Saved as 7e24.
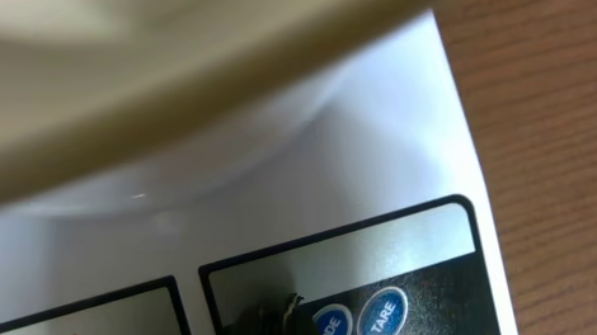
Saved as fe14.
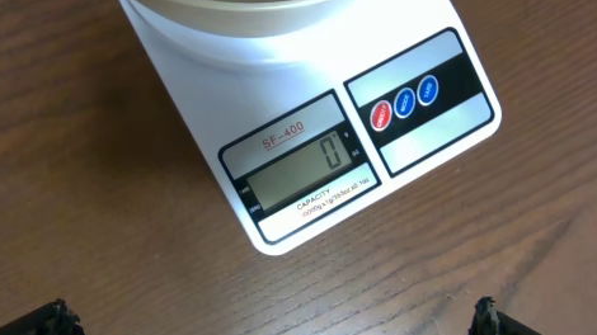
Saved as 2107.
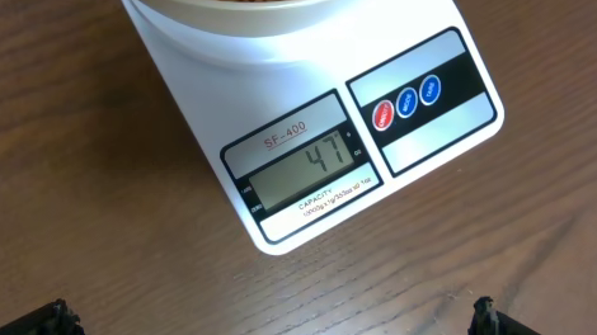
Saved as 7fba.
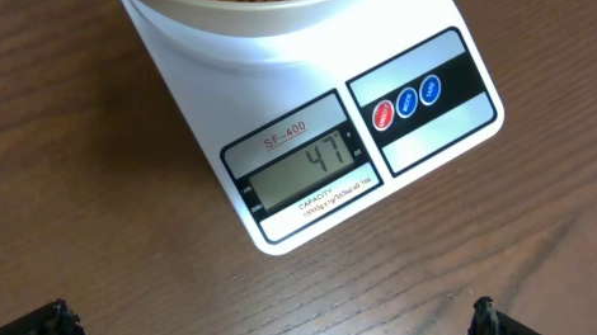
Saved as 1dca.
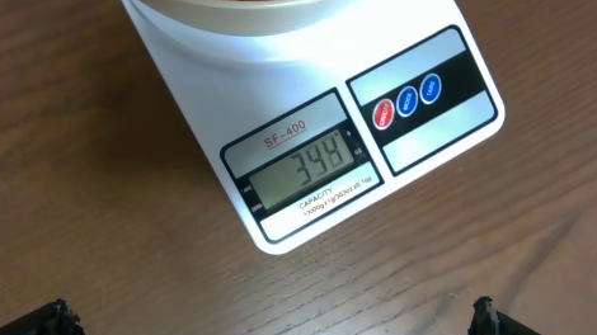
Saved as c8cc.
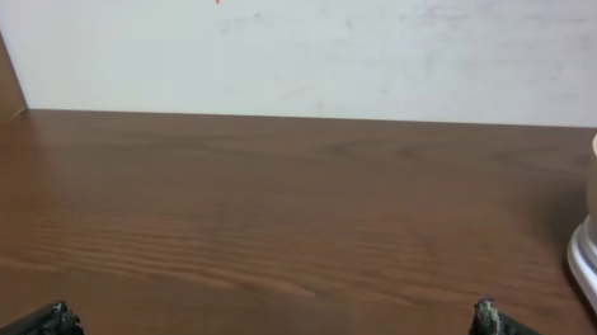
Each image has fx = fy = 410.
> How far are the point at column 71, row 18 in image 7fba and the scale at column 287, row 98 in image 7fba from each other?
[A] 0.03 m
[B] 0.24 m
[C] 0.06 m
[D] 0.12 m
D
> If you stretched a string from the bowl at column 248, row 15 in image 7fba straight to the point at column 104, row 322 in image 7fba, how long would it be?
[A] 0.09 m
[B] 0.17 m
B
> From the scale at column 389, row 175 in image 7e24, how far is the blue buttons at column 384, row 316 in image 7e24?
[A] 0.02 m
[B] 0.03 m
B
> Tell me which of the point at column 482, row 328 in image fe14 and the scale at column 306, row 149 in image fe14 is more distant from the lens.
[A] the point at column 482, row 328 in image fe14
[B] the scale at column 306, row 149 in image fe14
B
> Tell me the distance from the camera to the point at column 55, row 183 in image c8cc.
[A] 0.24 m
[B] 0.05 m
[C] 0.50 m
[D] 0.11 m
C
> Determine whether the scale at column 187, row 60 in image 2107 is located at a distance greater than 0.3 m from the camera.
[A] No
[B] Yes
A
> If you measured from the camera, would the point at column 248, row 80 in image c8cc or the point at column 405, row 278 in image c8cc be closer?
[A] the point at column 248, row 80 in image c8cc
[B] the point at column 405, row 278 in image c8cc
B
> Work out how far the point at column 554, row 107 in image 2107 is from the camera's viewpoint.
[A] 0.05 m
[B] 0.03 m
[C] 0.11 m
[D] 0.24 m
D
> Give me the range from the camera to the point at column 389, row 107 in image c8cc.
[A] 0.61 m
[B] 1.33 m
A
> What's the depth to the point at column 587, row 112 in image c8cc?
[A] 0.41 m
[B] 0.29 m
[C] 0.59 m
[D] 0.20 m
C
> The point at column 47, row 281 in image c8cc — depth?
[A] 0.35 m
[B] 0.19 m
A
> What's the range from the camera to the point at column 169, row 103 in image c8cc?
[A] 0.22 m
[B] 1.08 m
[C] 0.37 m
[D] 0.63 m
D
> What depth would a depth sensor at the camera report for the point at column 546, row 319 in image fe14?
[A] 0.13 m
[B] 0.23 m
B
